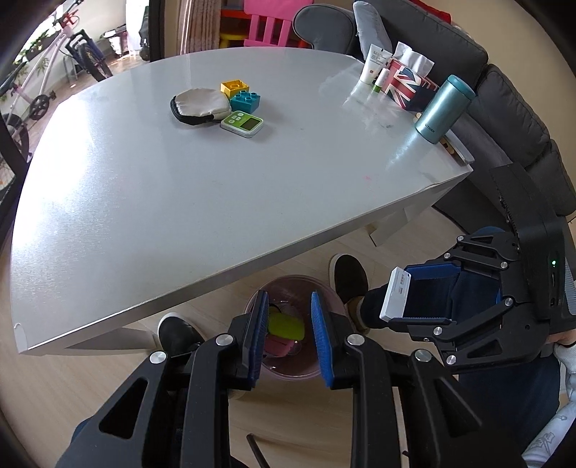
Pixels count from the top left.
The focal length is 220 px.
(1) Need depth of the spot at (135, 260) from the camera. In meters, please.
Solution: around 0.158 m
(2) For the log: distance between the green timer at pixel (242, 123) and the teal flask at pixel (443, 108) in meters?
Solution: around 0.377 m
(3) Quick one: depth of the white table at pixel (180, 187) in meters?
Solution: around 0.195 m
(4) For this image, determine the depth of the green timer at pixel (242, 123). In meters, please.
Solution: around 0.240 m
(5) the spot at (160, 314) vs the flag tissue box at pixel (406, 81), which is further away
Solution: the spot at (160, 314)
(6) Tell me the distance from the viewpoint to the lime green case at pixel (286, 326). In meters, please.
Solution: around 0.539 m
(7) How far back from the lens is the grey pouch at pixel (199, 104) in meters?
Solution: around 0.228 m
